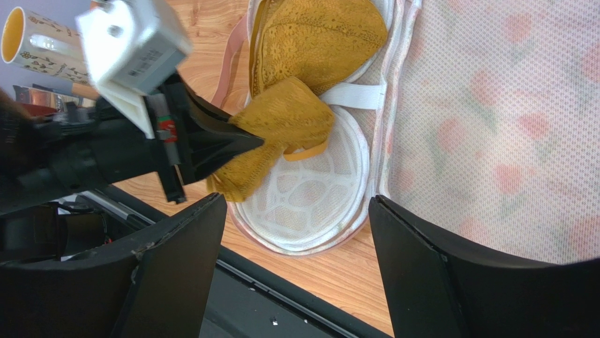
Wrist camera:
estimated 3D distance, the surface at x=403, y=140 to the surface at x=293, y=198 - 0.121 metres
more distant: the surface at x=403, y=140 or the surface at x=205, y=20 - The surface at x=205, y=20
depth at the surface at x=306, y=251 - 0.273 metres
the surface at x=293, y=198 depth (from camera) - 0.312 metres
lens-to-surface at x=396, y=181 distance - 0.272 metres
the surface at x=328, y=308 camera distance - 0.295 metres
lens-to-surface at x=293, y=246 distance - 0.278 metres
